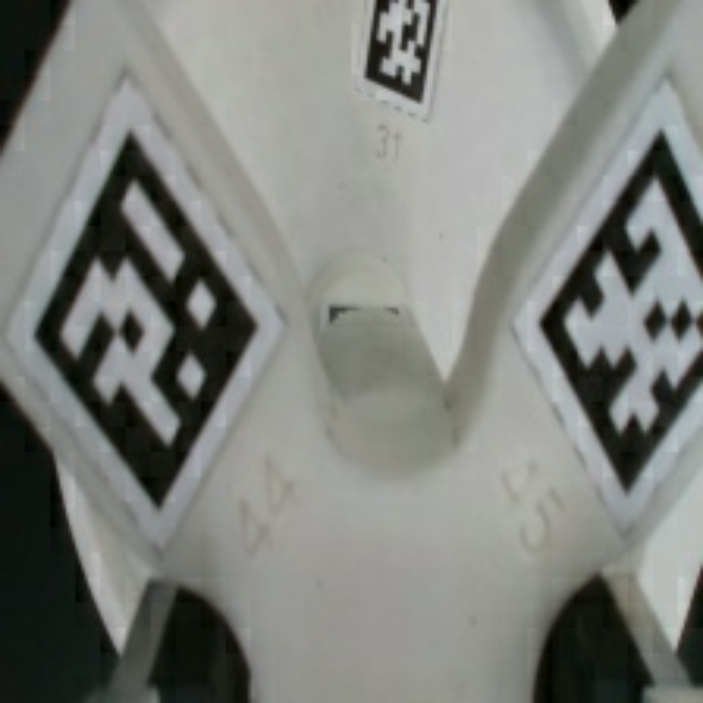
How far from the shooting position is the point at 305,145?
0.552 feet

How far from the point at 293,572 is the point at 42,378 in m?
0.03

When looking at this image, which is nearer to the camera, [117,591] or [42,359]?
[42,359]

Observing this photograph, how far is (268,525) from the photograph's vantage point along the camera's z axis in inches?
2.63

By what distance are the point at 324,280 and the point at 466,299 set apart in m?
0.05

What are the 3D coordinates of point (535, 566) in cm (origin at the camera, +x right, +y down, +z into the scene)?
(2.5, 1.8, 7.0)

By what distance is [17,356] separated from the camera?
0.06 meters

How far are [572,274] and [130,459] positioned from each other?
5.8 centimetres

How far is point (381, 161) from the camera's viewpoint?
0.17 meters

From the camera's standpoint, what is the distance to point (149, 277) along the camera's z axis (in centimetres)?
5.9

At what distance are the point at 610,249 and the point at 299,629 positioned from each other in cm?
5.0

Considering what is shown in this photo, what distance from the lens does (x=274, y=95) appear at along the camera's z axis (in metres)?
0.17

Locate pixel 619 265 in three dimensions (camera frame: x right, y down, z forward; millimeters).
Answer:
(33, -6, 62)

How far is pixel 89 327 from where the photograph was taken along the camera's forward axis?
6.0 cm

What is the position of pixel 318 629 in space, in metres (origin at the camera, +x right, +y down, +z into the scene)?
(-0.005, 0.023, 0.070)

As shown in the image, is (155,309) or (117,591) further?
(117,591)

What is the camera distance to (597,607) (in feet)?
0.23

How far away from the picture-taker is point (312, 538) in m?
0.07

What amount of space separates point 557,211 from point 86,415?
2.38 inches

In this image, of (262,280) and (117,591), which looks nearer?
(262,280)
